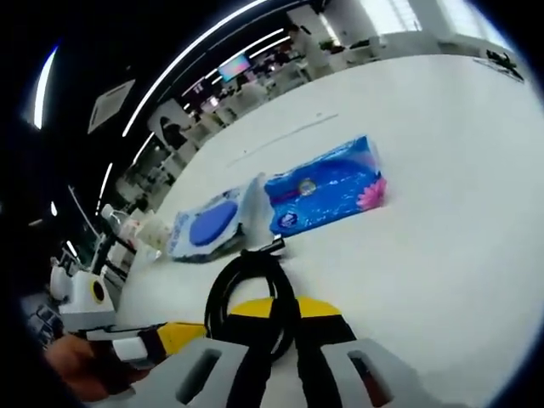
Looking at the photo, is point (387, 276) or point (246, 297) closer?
point (387, 276)

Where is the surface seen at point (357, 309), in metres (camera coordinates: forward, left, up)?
(0.106, -0.055, -0.070)

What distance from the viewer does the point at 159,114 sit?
3554 millimetres

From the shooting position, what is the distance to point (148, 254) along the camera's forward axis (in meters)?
0.404

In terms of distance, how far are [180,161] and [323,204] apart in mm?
4101

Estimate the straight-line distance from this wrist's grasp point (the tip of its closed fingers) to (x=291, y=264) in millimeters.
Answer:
35

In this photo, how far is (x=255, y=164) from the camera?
0.347m

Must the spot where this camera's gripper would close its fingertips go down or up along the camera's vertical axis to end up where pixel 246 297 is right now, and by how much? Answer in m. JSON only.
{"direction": "down", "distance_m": 0.029}

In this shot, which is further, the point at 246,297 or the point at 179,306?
the point at 179,306

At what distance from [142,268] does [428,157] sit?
0.641m

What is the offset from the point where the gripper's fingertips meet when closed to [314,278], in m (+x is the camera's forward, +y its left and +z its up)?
(0.014, -0.017, 0.000)

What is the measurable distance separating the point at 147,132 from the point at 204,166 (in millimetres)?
5048

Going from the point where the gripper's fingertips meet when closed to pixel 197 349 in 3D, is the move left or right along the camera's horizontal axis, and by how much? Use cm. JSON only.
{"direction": "left", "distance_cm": 4.4}

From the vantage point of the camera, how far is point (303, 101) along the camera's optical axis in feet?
1.650

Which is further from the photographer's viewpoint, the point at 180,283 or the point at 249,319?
the point at 180,283

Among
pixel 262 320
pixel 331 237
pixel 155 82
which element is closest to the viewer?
pixel 262 320

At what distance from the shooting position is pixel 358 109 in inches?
11.46

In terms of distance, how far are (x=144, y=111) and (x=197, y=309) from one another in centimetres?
559.7

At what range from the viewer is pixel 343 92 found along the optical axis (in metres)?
0.401

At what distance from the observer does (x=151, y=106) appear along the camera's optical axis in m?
3.353

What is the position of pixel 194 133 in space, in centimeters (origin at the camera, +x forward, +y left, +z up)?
(255.7, 144.2, 130.6)

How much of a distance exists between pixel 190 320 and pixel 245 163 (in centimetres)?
31.9

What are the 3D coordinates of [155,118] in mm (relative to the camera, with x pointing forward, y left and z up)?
(3567, 3458, 2579)

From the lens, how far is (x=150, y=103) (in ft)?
10.669

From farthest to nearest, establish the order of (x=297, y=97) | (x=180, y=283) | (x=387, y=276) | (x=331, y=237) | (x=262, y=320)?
(x=297, y=97), (x=180, y=283), (x=331, y=237), (x=387, y=276), (x=262, y=320)

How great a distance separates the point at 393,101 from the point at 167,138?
3.575 metres

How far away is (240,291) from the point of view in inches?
6.68
